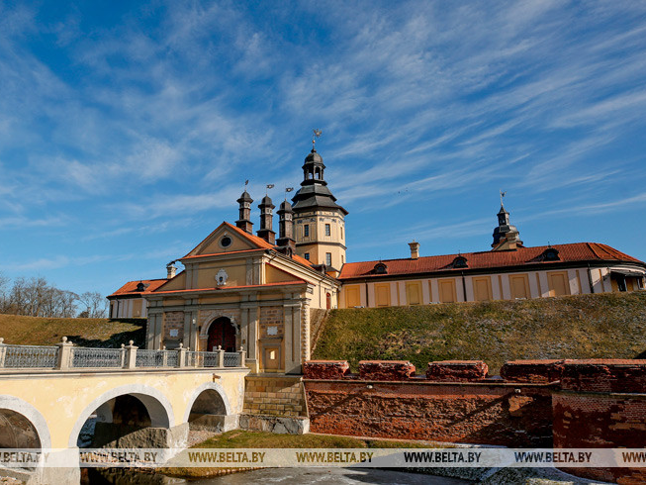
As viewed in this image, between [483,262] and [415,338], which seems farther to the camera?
[483,262]

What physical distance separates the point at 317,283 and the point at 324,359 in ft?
27.6

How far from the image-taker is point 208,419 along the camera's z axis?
19.7 m

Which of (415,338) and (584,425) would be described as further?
(415,338)

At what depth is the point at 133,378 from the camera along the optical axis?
47.3 ft

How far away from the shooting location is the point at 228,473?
1503 cm

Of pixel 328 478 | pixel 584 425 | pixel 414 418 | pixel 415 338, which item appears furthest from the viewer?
pixel 415 338

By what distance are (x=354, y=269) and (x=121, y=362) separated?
84.8 ft

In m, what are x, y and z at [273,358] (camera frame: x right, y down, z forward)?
(-2.55, 5.91, 22.90)

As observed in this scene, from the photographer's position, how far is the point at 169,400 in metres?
16.1

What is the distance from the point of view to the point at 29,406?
10720mm

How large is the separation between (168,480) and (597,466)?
471 inches

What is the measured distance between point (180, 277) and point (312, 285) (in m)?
8.36

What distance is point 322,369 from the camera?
2041 centimetres

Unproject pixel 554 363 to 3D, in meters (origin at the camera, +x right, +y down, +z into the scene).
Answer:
(7.96, 4.22, 16.58)

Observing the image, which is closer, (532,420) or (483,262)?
(532,420)

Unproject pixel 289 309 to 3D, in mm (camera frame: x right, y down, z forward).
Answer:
(-1751, 3416, 23044)

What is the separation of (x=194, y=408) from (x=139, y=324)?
52.3ft

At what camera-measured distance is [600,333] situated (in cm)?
2231

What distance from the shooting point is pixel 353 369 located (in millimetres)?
22275

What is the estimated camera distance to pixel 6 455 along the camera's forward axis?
1174 centimetres

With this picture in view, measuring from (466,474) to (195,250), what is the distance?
713 inches

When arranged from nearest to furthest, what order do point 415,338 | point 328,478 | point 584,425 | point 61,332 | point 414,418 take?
point 584,425, point 328,478, point 414,418, point 415,338, point 61,332
